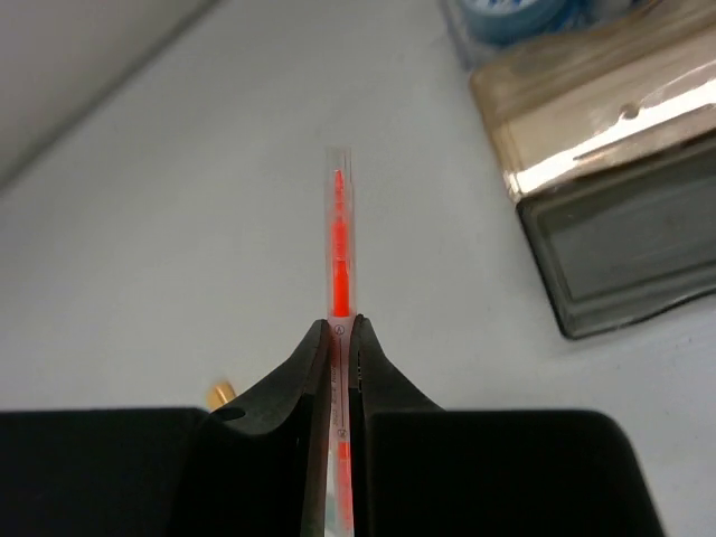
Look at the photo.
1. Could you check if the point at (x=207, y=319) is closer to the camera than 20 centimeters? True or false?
false
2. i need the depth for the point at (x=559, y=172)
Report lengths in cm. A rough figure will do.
29 centimeters
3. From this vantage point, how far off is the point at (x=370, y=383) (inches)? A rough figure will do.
4 inches
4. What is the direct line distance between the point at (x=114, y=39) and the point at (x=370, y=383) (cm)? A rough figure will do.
49 centimeters
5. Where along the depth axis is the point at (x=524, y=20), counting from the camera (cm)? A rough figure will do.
23 centimeters
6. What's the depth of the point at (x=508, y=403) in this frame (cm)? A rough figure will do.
31 centimeters
